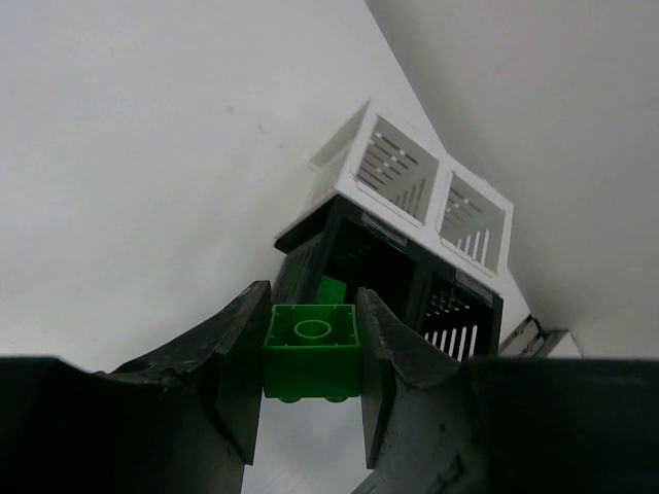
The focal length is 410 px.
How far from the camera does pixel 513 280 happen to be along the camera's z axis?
584mm

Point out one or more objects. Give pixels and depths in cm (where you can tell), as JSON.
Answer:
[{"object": "green lego", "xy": [311, 350], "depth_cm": 12.5}, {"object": "containers", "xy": [412, 206]}]

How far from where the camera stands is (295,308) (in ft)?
0.49

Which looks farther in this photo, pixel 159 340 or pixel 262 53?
pixel 262 53

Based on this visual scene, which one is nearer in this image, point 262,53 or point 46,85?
point 46,85

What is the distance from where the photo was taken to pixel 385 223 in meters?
0.32

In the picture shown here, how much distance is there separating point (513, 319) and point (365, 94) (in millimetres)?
374

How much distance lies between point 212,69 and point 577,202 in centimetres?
48.1

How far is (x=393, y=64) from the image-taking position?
1.922 ft

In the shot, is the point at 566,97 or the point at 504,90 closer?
the point at 566,97

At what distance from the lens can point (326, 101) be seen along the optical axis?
50.2cm

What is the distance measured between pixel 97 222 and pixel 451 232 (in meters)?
0.35

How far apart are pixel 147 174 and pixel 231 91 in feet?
0.45

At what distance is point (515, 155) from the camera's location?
566mm

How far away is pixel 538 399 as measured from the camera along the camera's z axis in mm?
31

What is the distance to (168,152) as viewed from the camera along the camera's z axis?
38.5cm

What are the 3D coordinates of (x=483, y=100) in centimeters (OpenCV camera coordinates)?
(21.8, -21.3, 57.0)

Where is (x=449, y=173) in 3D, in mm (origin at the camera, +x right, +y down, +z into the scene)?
(112, -72, 377)
